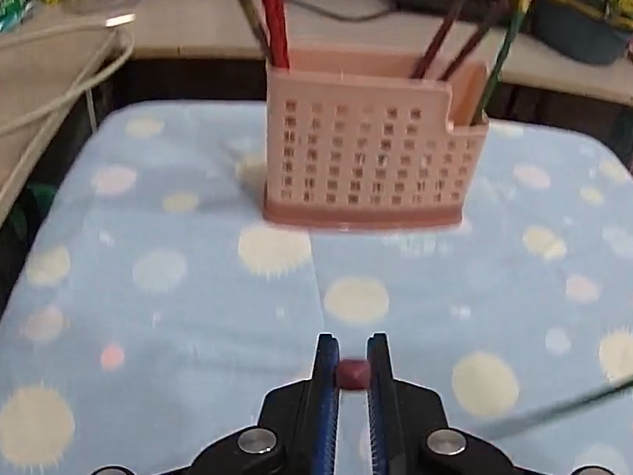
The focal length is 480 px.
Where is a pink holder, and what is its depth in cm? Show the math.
Position in the image: (366, 146)
Endpoints: (266, 137), (484, 143)
Size in the image = sqrt((484 - 266)^2 + (143 - 137)^2) = 218 px
Real size: about 17.9 cm
Depth = focal length * real size / size in the image = 480 * 17.9 / 218 = 39.4 cm
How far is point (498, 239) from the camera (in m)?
0.441
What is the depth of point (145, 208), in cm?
41.0
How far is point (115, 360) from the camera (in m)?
0.298
